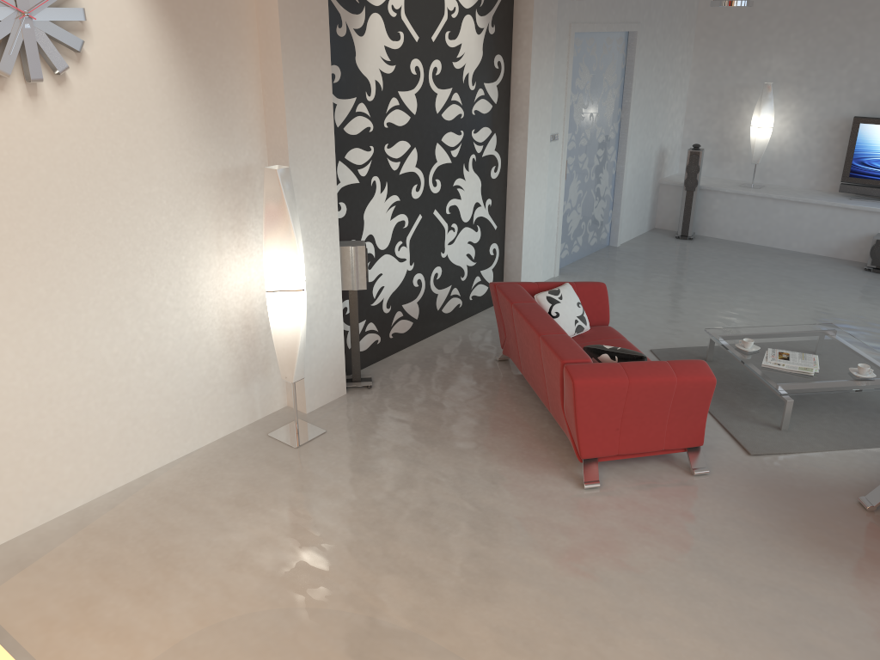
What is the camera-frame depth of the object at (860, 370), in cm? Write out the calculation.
Edges: (848, 370), (873, 370)
Actual size across the view ≈ 17.4 cm
Size in the image = 873 - 848 = 25 px
Focal length ≈ 760 px
Distance = focal length × actual size / size in the image = 760 × 17.4 / 25 = 529.0 cm
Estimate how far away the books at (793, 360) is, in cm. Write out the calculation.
Edges: (763, 358), (819, 366)
Actual size across the view ≈ 40.6 cm
Size in the image = √((819 - 763)² + (366 - 358)²) = 57 px
Distance = focal length × actual size / size in the image = 760 × 40.6 / 57 = 541.3 cm
